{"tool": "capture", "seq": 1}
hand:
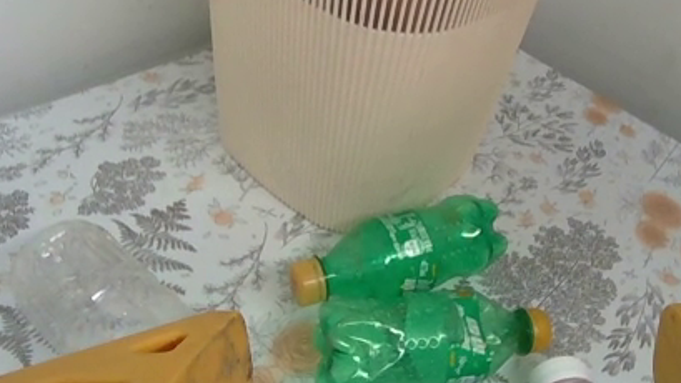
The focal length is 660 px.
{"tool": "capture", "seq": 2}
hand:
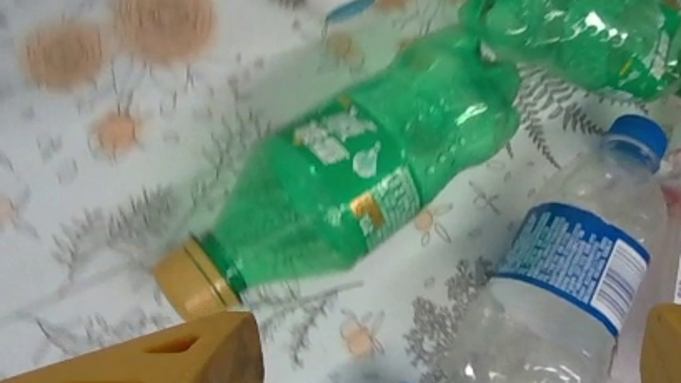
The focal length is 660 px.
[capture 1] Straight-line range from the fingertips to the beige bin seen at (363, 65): 13 inches.
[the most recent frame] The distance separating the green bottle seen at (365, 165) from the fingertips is 6 inches.
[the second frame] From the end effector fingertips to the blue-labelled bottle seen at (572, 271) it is 7 inches.
